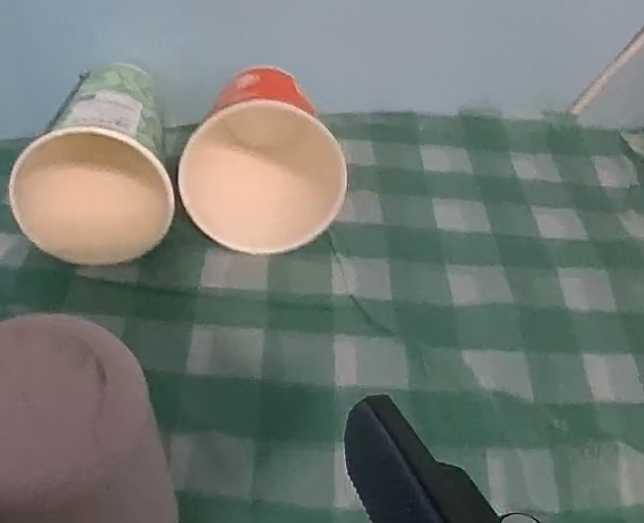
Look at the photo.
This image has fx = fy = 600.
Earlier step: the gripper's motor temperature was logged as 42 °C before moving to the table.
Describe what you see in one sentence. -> Two empty paper cups lie with their openings facing the camera on a green and white checked cloth, with a dark object at the bottom edge and a rounded pinkish-grey shape at the lower left.
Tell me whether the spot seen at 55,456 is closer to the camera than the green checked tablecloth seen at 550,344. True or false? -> true
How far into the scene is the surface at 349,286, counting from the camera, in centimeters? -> 32.4
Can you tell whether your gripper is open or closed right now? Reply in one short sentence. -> I can't tell for sure, as only parts of what may be the gripper show at the bottom and left edges.
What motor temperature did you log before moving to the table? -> 42 °C
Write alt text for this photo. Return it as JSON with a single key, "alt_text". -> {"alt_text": "Two paper cups, one green and one red, lying on their sides on a green and white checked tablecloth beside a pale blue wall."}
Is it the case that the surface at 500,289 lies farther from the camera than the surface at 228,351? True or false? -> true
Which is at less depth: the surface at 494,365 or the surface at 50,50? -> surface at 494,365
